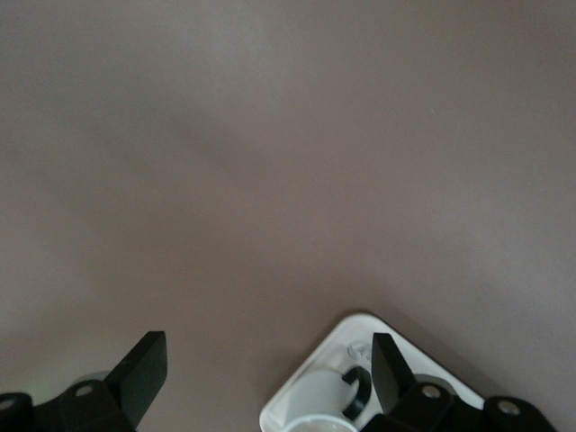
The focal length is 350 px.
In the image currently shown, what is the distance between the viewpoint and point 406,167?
14.74 inches

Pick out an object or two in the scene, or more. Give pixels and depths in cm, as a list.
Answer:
- tray (360,332): 41.2 cm

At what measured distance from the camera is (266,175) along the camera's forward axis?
39.6 cm

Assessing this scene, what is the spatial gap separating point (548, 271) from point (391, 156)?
212 millimetres

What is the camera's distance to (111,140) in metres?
0.412

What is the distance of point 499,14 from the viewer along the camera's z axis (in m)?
0.336

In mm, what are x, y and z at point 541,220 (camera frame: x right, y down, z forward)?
(265, 0, 366)

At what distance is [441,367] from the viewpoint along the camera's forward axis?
0.407m

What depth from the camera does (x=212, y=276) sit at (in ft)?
1.401

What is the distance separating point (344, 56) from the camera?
36.2 cm

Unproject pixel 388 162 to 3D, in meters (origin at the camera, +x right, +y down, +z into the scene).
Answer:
(0.105, -0.062, 0.376)

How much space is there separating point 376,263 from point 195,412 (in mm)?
316

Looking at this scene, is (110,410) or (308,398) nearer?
(110,410)

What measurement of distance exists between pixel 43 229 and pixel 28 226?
0.022 meters

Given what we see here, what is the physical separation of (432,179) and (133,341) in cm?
42.2

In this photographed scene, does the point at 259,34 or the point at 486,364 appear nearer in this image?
the point at 259,34

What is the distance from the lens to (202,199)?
411 millimetres

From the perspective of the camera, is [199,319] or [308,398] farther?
[199,319]
